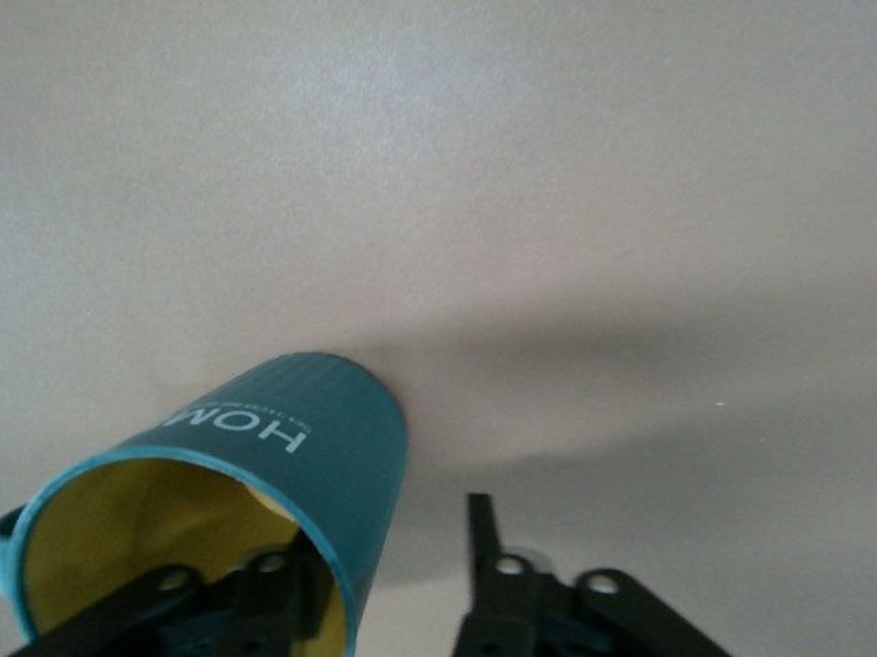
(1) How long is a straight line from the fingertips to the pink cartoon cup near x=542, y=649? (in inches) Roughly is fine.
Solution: This photo doesn't show any pink cartoon cup.
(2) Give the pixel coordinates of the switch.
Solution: I can't answer that: there isn't a switch in the photo.
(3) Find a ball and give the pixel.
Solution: The camera can't see the ball from here.
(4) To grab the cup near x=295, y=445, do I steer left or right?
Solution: It's left for the cup near x=295, y=445.
